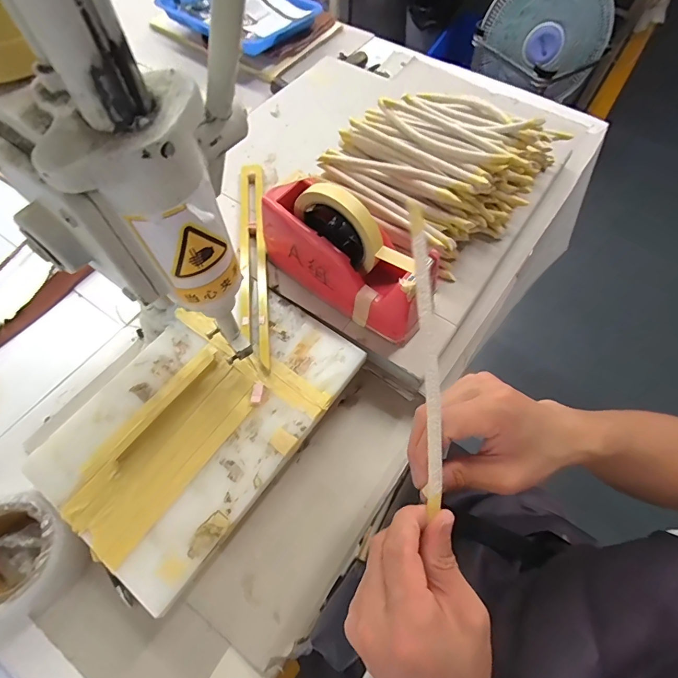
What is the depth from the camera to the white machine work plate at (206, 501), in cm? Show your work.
Opposite edges: (293, 306), (91, 552)
True size across the view ≈ 32.7 cm
Size in the image = √((293 - 91)² + (552 - 306)²) = 318 px
Focal length ≈ 390 px
Distance from the camera = focal length × true size / size in the image = 390 × 32.7 / 318 = 40.1 cm
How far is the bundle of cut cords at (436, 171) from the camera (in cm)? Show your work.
Opposite edges: (564, 132), (442, 279)
True size across the view ≈ 24.1 cm
Size in the image = √((564 - 442)² + (279 - 132)²) = 191 px
Distance from the camera = focal length × true size / size in the image = 390 × 24.1 / 191 = 49.2 cm
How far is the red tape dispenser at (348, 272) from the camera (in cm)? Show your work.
Opposite edges: (263, 195), (417, 308)
True size across the view ≈ 20.0 cm
Size in the image = √((417 - 263)² + (308 - 195)²) = 191 px
Distance from the camera = focal length × true size / size in the image = 390 × 20.0 / 191 = 40.8 cm
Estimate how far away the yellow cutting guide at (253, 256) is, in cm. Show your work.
Opposite edges: (253, 165), (261, 369)
True size across the view ≈ 25.2 cm
Size in the image = √((261 - 253)² + (369 - 165)²) = 204 px
Distance from the camera = focal length × true size / size in the image = 390 × 25.2 / 204 = 48.2 cm
